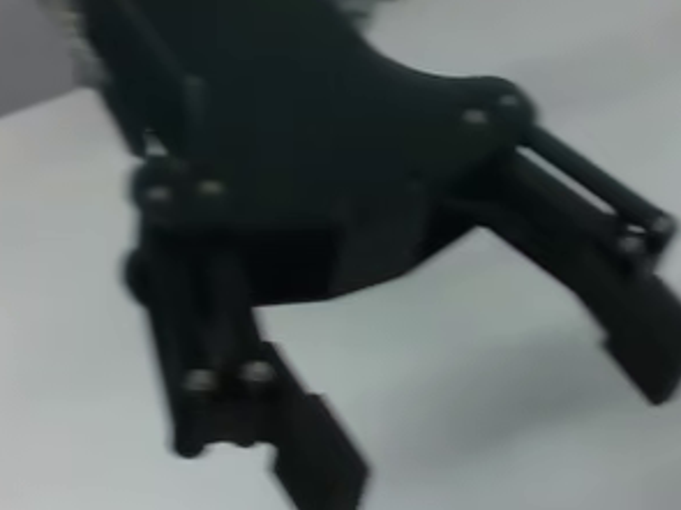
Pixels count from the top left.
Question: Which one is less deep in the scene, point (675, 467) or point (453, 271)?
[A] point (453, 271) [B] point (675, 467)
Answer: B

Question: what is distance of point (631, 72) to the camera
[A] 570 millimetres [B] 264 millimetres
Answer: A

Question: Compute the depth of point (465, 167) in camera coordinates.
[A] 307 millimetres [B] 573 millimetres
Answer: A

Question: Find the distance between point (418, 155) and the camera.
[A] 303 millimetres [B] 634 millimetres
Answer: A

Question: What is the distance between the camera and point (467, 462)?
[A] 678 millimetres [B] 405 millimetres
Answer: B

